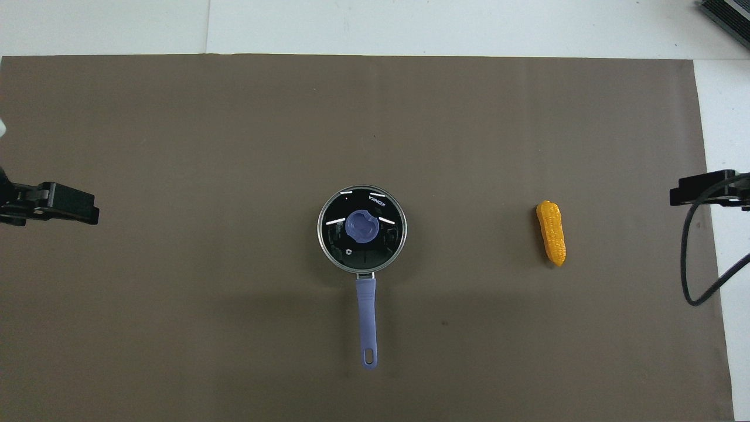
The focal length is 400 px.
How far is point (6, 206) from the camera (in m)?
0.405
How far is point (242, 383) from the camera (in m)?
0.825
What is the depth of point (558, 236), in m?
0.846
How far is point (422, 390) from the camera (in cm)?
82.9
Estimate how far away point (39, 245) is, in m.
0.858
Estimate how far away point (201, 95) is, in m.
0.914
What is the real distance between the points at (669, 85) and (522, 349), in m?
0.692
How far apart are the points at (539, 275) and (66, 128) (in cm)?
109.1
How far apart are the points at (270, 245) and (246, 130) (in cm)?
26.6
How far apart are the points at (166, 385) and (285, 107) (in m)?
0.637
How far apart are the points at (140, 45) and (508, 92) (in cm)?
85.9
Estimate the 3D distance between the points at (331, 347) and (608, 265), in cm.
61.8
